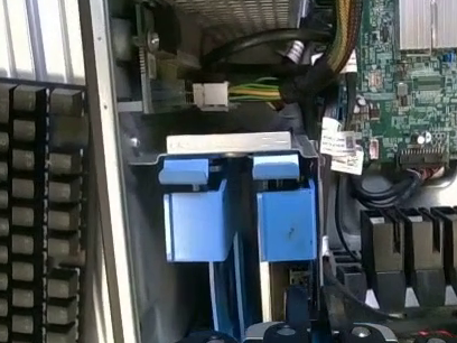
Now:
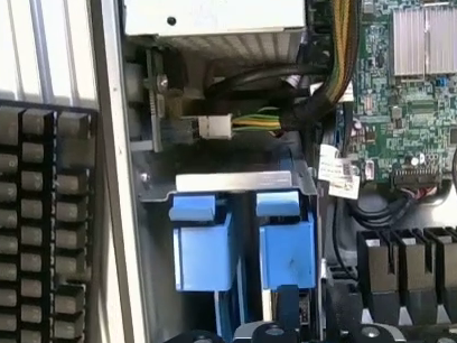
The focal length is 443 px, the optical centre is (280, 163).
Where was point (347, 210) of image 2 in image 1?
[350, 189]
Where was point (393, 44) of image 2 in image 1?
[398, 17]
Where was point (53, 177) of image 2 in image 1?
[45, 157]
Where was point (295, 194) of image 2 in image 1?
[294, 157]
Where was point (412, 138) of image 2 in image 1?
[418, 116]
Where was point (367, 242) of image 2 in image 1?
[372, 220]
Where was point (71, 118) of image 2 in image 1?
[63, 94]
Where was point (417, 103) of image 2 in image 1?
[423, 79]
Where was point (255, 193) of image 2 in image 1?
[252, 156]
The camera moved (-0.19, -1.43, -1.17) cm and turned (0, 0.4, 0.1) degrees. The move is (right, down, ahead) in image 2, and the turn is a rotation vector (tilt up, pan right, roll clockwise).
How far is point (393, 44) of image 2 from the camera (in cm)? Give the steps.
In image 1: (398, 17)
Lens distortion: small
Corrected for the turn = (398, 17) rotated by (0, -0.4, -0.1) degrees = (394, 17)
Parallax in y = 17 - 44 = -27 px
Pixels from centre = 17 - 163 = -146 px
Depth = (focal length * move down - pixels from centre * move ahead) / parallax = (443 * (-1.43) - (-146) * (-1.17)) / (-27) = (-633.49 - 170.82) / (-27) = -804.31 / (-27) = 29.8 cm
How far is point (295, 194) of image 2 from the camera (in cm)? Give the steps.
In image 1: (294, 157)
Lens distortion: small
Corrected for the turn = (294, 157) rotated by (0, -0.4, -0.1) degrees = (291, 157)
Parallax in y = 157 - 194 = -37 px
Pixels from centre = 157 - 163 = -6 px
Depth = (focal length * move down - pixels from centre * move ahead) / parallax = (443 * (-1.43) - (-6) * (-1.17)) / (-37) = (-633.49 - 7.02) / (-37) = -640.51 / (-37) = 17.3 cm
